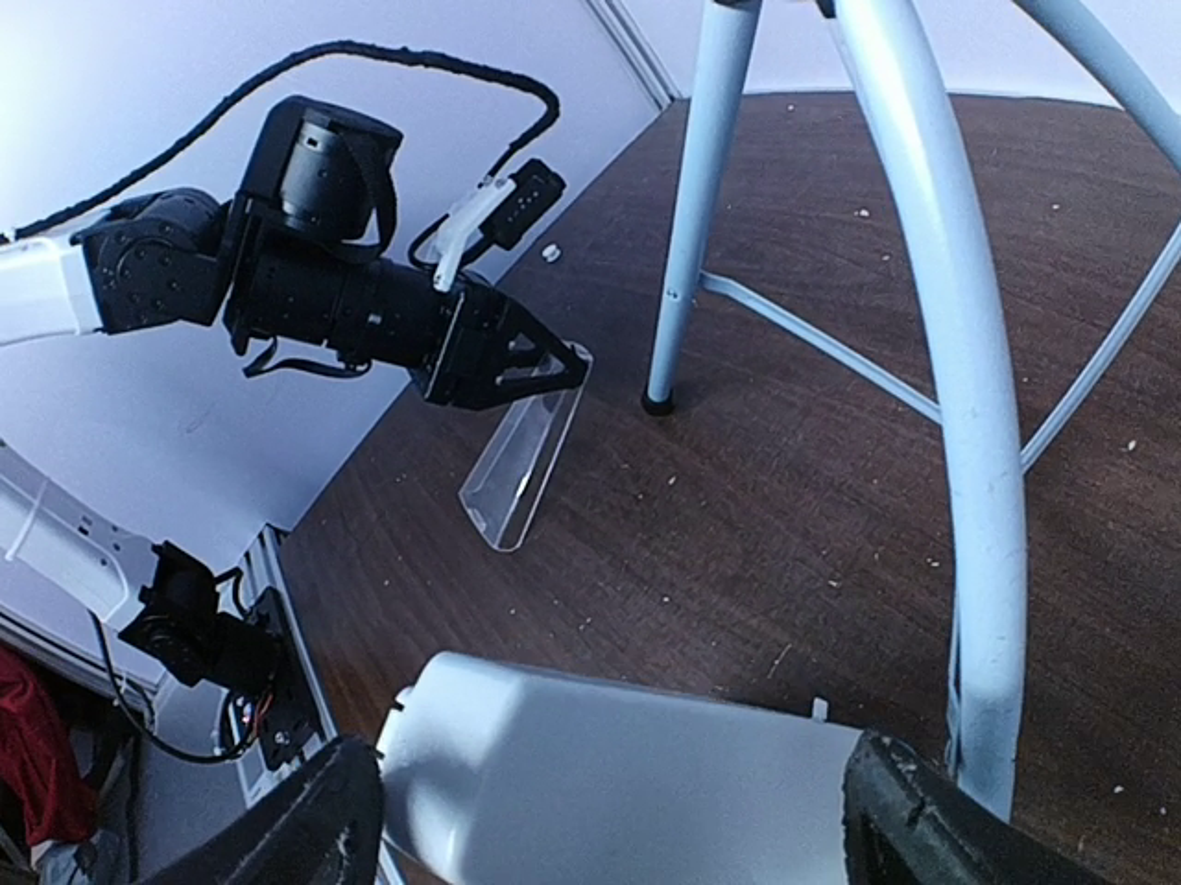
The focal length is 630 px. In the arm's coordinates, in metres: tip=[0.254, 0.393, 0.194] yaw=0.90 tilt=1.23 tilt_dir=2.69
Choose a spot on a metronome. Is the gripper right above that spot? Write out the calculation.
Metronome: pixel (609, 775)
Going straight down, the gripper lands at: (629, 779)
Gap right in the picture ≈ -0.003 m
Gap up in the picture ≈ 0.000 m
Picture right, in the arm's axes = (cos(yaw), sin(yaw)) = (cos(0.90), sin(0.90)) = (0.622, 0.783)
Picture up, in the arm's axes = (-sin(yaw), cos(yaw)) = (-0.783, 0.622)
Move = gap right × picture right + gap up × picture up = -0.003 × (0.622, 0.783) + 0.000 × (-0.783, 0.622) = (-0.002, -0.002) m
New position = tip + move = (0.254, 0.393) + (-0.002, -0.002) = (0.252, 0.391) m
Distance to move = √((-0.002)² + (-0.002)²) = 0.003 m
Lined up (within 0.02 m)? 0.003 < 0.02, so yes
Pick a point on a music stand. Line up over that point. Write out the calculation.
Music stand: pixel (960, 369)
Going straight down, the gripper lands at: (629, 779)
Gap right in the picture ≈ 0.072 m
Gap up in the picture ≈ 0.042 m
Picture right, in the arm's axes = (cos(yaw), sin(yaw)) = (cos(0.90), sin(0.90)) = (0.622, 0.783)
Picture up, in the arm's axes = (-sin(yaw), cos(yaw)) = (-0.783, 0.622)
Move = gap right × picture right + gap up × picture up = 0.072 × (0.622, 0.783) + 0.042 × (-0.783, 0.622) = (0.012, 0.082) m
New position = tip + move = (0.254, 0.393) + (0.012, 0.082) = (0.266, 0.475) m
Distance to move = √(0.012² + 0.082²) = 0.083 m
Lined up before the move (within 0.02 m)? 0.083 ≥ 0.02, so no
